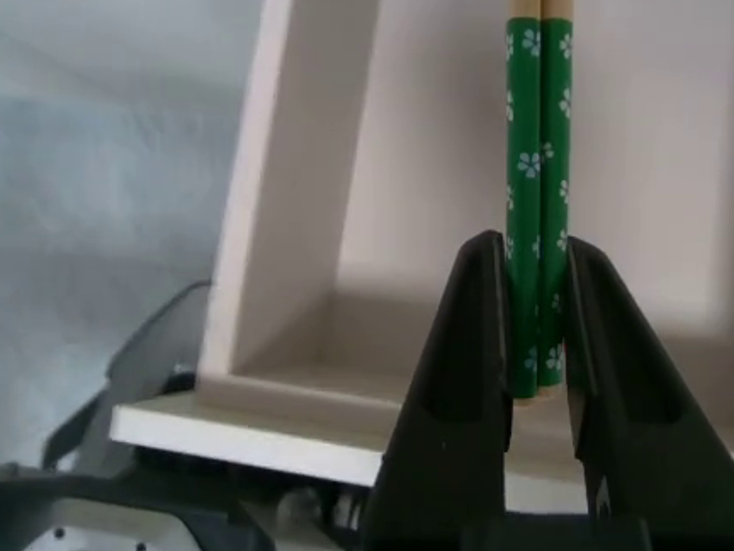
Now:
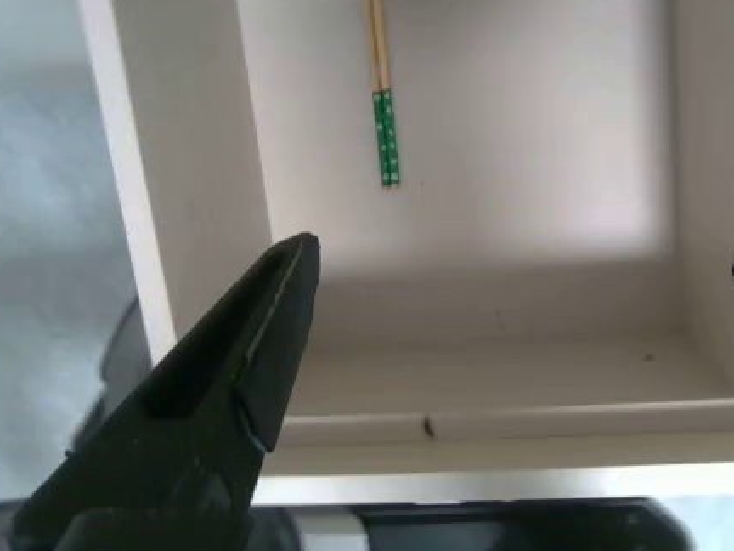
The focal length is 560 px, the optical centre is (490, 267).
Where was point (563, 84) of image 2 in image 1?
[650, 166]
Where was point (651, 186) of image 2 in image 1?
[722, 274]
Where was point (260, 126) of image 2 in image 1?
[364, 145]
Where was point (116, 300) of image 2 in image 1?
[141, 315]
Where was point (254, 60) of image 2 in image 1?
[376, 88]
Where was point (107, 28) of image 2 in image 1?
[286, 4]
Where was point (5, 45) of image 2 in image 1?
[159, 42]
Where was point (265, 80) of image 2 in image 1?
[381, 107]
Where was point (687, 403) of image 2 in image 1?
out of view
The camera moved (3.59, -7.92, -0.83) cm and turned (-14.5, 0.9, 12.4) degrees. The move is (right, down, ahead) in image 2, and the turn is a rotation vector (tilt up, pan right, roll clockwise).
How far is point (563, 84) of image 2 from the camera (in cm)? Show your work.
Match in image 1: (650, 166)
Lens distortion: small
Without the rotation = (650, 166) rotated by (14.5, -0.9, -12.4) degrees = (611, -24)
Disparity in y = -24 - 84 = -108 px
Pixels from centre = -24 - 267 = -291 px
Depth = (focal length * move down - pixels from centre * move ahead) / disparity = (560 * (-7.92) - (-291) * (-0.83)) / (-108) = (-4435.2 - 241.53) / (-108) = -4676.73 / (-108) = 43.3 cm
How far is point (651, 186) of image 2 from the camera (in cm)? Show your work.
Match in image 1: (722, 274)
Lens distortion: small
Without the rotation = (722, 274) rotated by (14.5, -0.9, -12.4) degrees = (701, 79)
Disparity in y = 79 - 186 = -107 px
Pixels from centre = 79 - 267 = -188 px
Depth = (focal length * move down - pixels from centre * move ahead) / disparity = (560 * (-7.92) - (-188) * (-0.83)) / (-107) = (-4435.2 - 156.04) / (-107) = -4591.24 / (-107) = 42.9 cm
